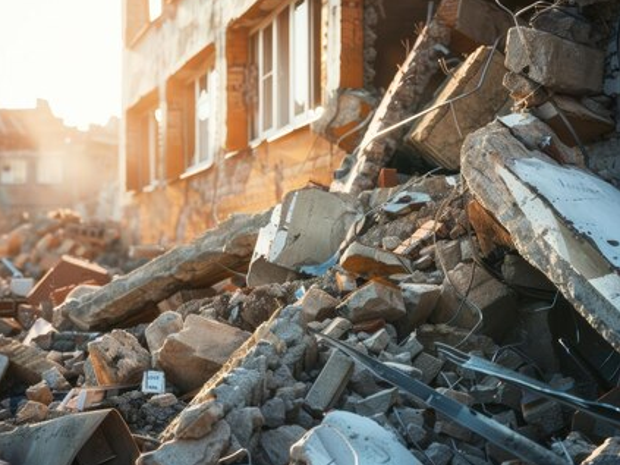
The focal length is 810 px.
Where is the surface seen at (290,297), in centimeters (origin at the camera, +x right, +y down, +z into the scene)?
(-11, 38, 476)

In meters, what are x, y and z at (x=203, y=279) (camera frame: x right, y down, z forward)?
(-0.81, 0.36, 6.10)

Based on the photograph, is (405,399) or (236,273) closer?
(405,399)

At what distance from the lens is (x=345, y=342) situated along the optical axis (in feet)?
12.0

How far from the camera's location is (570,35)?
15.0 ft

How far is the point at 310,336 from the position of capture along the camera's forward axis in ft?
12.6

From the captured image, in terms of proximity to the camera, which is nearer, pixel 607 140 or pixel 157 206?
pixel 607 140

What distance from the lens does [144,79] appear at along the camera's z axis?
1532 centimetres

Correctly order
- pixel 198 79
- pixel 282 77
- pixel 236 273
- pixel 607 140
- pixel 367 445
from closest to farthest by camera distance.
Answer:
1. pixel 367 445
2. pixel 607 140
3. pixel 236 273
4. pixel 282 77
5. pixel 198 79

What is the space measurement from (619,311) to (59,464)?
7.29ft

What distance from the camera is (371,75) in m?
7.76

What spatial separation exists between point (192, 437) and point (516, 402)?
1.38 meters

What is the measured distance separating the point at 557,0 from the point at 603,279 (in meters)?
2.30

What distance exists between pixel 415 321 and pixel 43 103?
118 feet

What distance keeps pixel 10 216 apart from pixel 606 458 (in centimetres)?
3434

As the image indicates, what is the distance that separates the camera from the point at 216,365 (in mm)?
4102

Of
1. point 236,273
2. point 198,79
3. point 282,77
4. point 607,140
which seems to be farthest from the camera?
point 198,79

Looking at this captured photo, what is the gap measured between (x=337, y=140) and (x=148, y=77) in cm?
827

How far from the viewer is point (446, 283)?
420 centimetres

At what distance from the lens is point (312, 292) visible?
13.7ft

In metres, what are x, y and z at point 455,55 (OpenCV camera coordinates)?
(1.19, -1.46, 6.65)

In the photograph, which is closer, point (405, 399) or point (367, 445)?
point (367, 445)

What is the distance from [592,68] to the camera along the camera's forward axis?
4.58 meters
